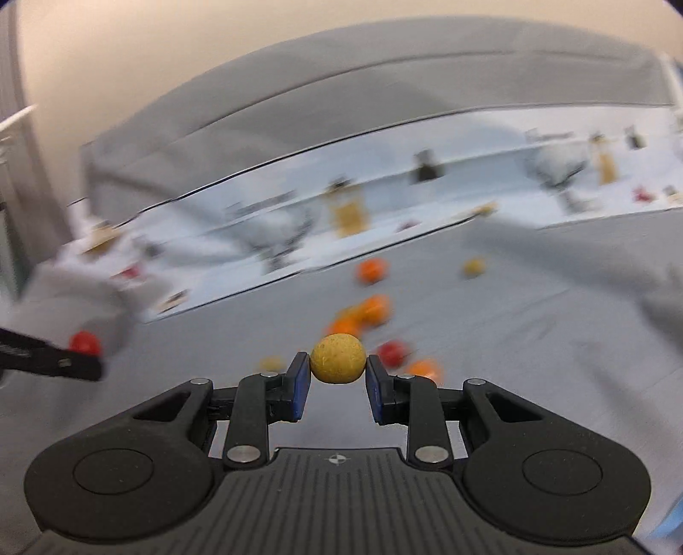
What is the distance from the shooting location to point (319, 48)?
1.617 ft

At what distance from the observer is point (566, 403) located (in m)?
0.24

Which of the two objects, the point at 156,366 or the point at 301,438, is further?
the point at 156,366

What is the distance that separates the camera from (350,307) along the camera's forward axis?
42.7 centimetres

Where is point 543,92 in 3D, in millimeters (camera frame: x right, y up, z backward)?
(434, 412, -483)

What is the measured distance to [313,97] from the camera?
1.717ft

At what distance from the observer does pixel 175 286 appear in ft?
2.09

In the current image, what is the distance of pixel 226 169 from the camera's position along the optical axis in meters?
0.57

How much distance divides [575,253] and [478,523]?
45.8 cm

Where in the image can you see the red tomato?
(84, 342)

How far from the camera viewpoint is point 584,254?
13.79 inches

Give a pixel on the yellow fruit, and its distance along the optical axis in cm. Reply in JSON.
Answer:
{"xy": [337, 359], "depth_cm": 13.4}

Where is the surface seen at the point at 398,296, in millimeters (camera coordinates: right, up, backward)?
(84, -14, -444)

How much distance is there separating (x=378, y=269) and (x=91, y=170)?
702 mm

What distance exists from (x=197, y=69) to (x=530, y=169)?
0.81 meters

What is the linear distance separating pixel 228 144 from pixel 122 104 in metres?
0.47

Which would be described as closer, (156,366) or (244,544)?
(244,544)

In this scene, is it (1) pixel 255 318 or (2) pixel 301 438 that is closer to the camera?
(2) pixel 301 438

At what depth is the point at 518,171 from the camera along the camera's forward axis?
0.54 metres
